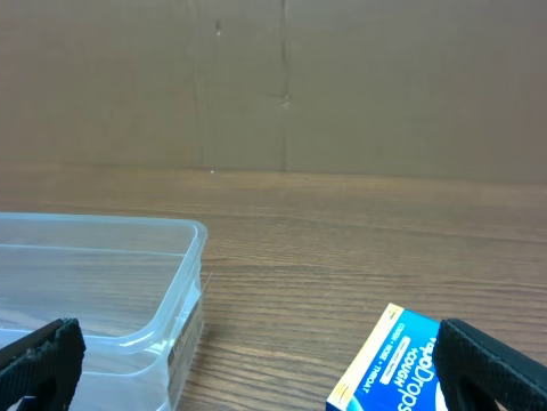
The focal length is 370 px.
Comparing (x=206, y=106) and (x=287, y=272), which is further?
(x=206, y=106)

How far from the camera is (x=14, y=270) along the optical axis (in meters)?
0.353

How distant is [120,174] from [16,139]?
0.255 m

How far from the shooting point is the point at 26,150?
718mm

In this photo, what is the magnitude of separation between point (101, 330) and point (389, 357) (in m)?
0.249

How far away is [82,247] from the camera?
32.8cm

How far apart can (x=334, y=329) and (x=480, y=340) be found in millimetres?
266

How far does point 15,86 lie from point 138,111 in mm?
248

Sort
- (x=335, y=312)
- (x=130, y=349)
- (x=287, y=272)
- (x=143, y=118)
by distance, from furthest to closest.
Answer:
(x=143, y=118) → (x=287, y=272) → (x=335, y=312) → (x=130, y=349)

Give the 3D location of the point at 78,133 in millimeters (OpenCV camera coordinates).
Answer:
(-371, -137, 679)

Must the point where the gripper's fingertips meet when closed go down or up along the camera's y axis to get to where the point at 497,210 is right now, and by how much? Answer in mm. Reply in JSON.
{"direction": "up", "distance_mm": 28}

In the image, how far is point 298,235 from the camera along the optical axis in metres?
0.468

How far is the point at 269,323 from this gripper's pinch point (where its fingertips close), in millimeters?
254

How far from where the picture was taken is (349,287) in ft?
1.250

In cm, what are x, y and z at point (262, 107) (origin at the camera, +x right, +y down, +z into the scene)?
(-1.8, -15.9, 60.3)

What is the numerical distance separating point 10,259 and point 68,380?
1.093 feet

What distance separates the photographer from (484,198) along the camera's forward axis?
1.778 ft

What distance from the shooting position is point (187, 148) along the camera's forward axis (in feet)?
2.159

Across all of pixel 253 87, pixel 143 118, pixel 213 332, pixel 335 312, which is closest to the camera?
pixel 213 332

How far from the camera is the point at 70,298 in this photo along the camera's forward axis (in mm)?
361

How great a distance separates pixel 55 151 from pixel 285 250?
21.51 inches

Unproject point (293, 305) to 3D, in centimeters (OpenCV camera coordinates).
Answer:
(1.9, 9.6, 35.9)

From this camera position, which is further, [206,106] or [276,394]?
[206,106]

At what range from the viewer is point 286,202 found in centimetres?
54.7

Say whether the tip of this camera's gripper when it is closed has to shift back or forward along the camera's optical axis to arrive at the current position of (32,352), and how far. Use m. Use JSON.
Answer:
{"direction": "back", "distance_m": 0.021}

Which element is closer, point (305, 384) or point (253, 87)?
point (305, 384)

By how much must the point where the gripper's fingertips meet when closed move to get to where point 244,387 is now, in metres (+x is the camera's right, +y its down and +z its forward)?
(-0.017, 0.104, 0.186)
